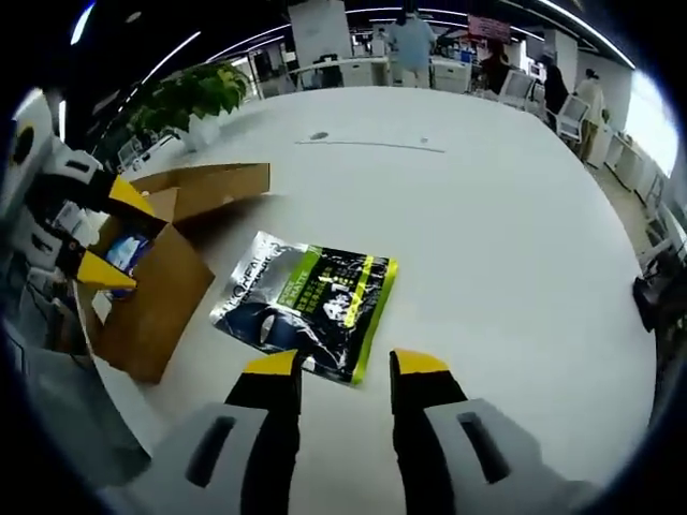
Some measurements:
Would the point at column 385, row 167 be farther from the viewpoint than the white counter at column 505, row 226? (yes/no)
Answer: Yes
Does the brown shoe box at column 161, row 278 fall at a range of less than 30 cm from the camera? (yes/no)
Answer: Yes
Given the point at column 471, row 268 and the point at column 468, row 129, return the one farther from the camera.
Answer: The point at column 468, row 129
If you measured from the camera, would the point at column 498, row 236 or the point at column 178, row 236 be closer?
Answer: The point at column 178, row 236
Report the depth value at the point at column 452, row 275. I need it in cm. Round it.
Answer: 20 cm
Camera distance of the point at column 450, row 306? I need it in cm. Round it.
Answer: 18 cm
Calculate the distance from the brown shoe box at column 161, row 278 to the white counter at column 505, row 226. I need it in cm. Round it.
Answer: 38 cm
